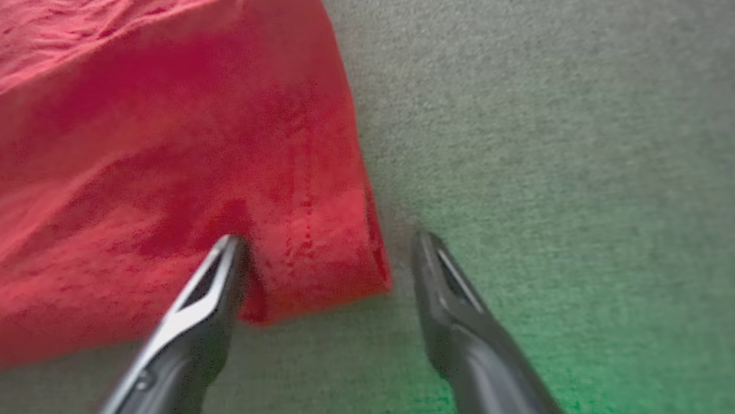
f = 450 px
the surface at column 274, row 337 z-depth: 106 millimeters
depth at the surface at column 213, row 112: 112 millimeters
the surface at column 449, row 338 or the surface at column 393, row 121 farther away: the surface at column 393, row 121
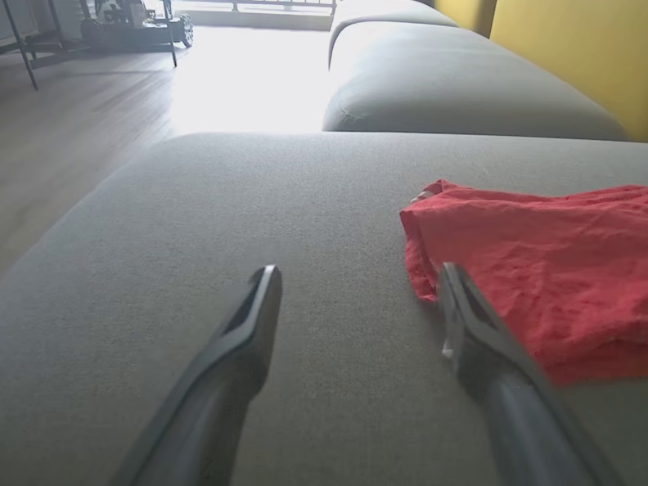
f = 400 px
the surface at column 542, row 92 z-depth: 734 millimeters
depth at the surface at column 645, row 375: 216 millimeters
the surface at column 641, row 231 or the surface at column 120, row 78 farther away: the surface at column 120, row 78
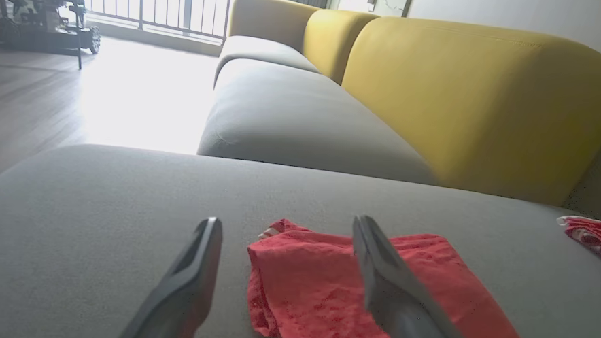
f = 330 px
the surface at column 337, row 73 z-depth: 1771 millimeters
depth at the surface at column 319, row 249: 290 millimeters
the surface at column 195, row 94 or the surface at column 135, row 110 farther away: the surface at column 195, row 94
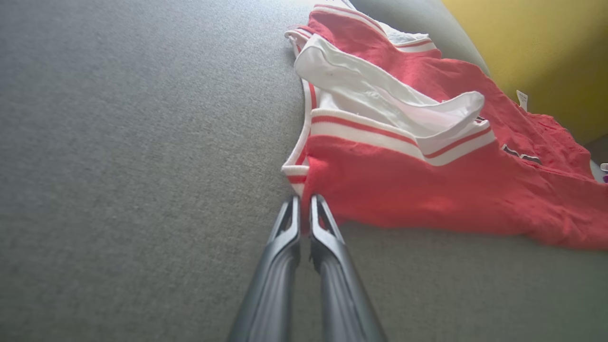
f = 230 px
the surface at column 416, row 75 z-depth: 221 millimeters
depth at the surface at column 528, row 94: 557 millimeters
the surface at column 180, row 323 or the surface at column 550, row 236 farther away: the surface at column 550, row 236
